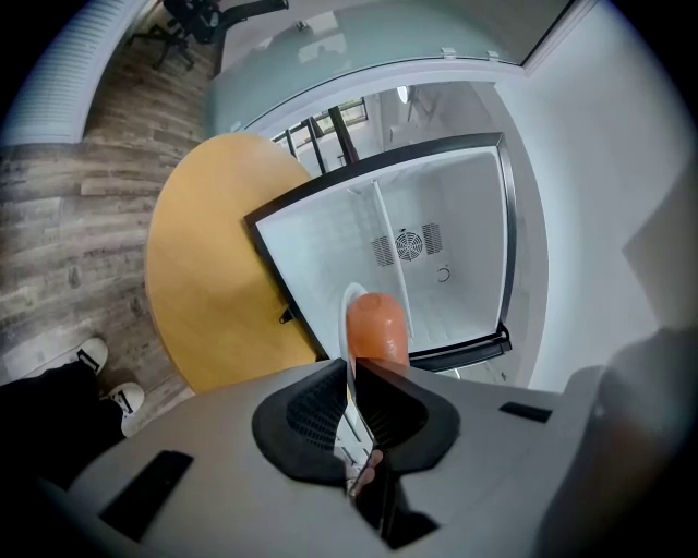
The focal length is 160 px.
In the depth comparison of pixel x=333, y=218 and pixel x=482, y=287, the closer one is pixel x=482, y=287.
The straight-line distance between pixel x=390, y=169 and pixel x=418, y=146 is 5.2 centimetres.
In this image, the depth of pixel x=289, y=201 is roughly 24.5 centimetres.
